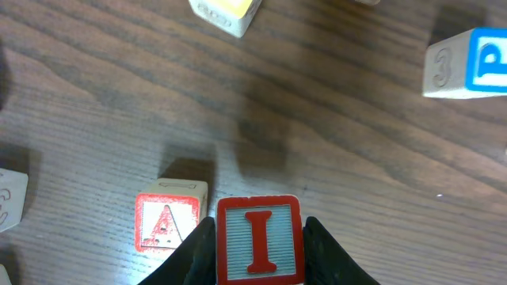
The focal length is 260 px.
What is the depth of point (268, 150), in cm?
14.7
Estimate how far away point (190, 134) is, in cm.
14.4
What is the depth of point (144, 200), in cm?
11.5
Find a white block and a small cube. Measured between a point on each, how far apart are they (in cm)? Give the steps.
White block: pixel (13, 179), depth ≈ 13.3 cm
Small cube: pixel (171, 205), depth ≈ 11.5 cm
Gap across the image ≈ 9.0 cm
Depth gap = 13.3 − 11.5 = 1.8 cm
Total distance = √(gap across the image² + depth gap²) = √(9.0² + 1.8²) = 9.2 cm
